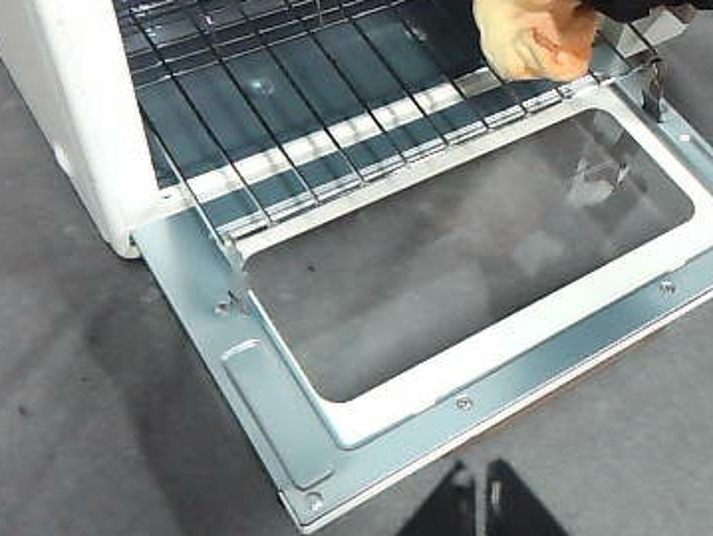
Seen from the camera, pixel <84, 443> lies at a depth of 16.3in.
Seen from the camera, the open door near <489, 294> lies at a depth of 18.1in.
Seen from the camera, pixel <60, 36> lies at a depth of 12.6in.
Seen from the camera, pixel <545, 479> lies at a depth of 16.1in.
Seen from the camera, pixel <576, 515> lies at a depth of 15.8in.
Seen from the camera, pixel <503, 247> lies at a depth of 18.8in.
